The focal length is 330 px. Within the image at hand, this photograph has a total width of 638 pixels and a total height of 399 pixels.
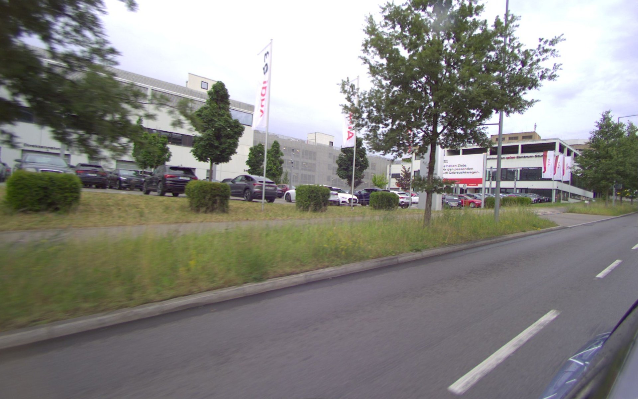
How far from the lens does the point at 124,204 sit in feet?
40.2

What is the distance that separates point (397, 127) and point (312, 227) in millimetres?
5015

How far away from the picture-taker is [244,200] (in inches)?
788

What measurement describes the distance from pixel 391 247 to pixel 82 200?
1069 centimetres

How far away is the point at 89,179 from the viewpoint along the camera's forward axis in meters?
22.3

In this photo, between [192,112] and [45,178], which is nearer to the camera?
[192,112]

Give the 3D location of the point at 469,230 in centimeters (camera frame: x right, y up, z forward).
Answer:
(550, -120, 1171)

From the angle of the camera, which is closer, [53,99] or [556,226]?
[53,99]

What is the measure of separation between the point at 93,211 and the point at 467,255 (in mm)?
11556

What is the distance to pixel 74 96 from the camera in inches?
172

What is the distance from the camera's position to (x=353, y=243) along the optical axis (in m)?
7.84

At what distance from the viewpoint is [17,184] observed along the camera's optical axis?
9390mm

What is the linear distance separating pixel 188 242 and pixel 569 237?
13.7 metres

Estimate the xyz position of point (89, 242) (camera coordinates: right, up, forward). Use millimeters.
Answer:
(-3865, -780, 5661)

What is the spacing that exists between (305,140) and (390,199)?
5642 centimetres

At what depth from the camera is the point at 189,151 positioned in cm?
1978

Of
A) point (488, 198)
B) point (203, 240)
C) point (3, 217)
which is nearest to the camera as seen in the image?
point (203, 240)

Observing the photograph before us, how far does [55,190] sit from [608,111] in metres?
49.2

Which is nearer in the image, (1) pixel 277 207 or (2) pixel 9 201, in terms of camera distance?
(2) pixel 9 201

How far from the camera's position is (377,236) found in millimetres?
9022

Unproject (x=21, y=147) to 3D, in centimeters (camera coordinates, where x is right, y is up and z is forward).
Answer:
(-434, 69, 488)

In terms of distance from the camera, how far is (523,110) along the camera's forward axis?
1159 centimetres

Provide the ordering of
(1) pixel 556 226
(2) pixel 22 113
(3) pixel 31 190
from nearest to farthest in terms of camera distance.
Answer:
(2) pixel 22 113 → (3) pixel 31 190 → (1) pixel 556 226
